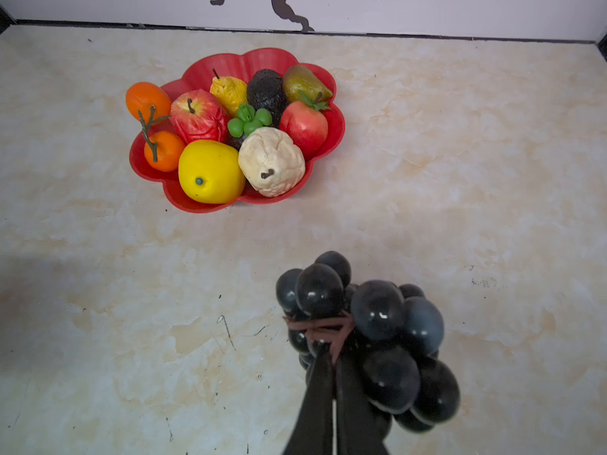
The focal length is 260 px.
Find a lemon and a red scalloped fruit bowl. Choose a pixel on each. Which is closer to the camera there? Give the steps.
Lemon: pixel (211, 171), depth ≈ 24.8 cm
Red scalloped fruit bowl: pixel (255, 58), depth ≈ 36.7 cm
Depths: 24.8 < 36.7
Answer: lemon
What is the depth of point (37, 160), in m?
0.353
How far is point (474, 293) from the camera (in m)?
0.264
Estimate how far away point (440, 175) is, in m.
0.329
